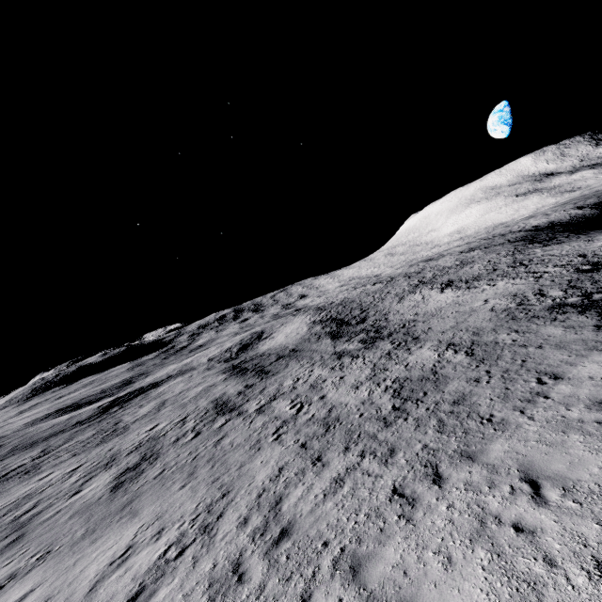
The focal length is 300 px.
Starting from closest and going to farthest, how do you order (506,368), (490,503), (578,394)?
(490,503) → (578,394) → (506,368)

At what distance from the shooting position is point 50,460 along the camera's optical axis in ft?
89.5

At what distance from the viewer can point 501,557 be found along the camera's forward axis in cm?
483

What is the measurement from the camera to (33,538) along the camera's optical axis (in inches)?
549

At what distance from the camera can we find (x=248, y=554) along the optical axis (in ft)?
24.5

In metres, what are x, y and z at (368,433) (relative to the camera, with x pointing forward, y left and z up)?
(11.80, -2.64, -5.18)

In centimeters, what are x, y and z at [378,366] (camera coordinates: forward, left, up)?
(2097, -541, -455)

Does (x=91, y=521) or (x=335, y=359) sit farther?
(x=335, y=359)

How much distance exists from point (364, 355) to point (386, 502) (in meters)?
18.5

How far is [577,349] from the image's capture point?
12.8m

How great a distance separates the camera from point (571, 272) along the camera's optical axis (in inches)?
1190

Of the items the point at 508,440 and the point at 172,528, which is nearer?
the point at 508,440

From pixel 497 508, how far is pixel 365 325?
116 feet

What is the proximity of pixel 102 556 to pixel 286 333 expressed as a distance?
46.5m

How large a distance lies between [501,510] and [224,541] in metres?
7.13

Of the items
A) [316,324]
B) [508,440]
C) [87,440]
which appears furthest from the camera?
[316,324]

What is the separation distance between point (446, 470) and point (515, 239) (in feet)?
244

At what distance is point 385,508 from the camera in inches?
282

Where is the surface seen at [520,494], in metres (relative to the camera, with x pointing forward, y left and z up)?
(5.98, -4.36, -3.84)

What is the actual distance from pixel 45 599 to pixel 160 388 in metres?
41.1

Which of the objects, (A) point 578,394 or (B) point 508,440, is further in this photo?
(A) point 578,394

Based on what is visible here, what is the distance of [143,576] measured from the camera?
8.30m

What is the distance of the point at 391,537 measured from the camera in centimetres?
622
